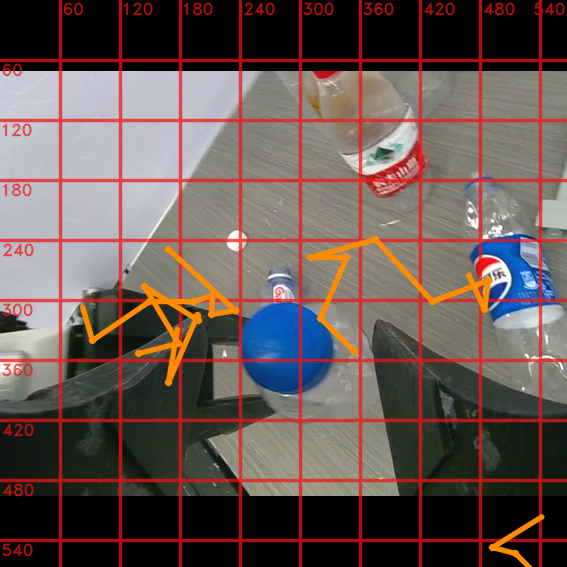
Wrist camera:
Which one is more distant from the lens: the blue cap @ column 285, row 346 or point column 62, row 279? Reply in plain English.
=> Point column 62, row 279 is further away.
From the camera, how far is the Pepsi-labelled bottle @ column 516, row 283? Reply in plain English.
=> I'd estimate 12.8 inches.
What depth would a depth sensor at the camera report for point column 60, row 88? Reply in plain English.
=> Looks like 24.4 inches.
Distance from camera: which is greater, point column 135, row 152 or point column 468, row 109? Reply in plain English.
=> Looks like point column 135, row 152.
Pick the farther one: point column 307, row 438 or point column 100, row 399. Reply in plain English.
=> Point column 307, row 438, it's more distant.
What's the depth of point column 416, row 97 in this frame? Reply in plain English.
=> About 19.0 inches from the camera.
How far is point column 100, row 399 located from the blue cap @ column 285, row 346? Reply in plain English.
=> Best guess: 2.4 inches.
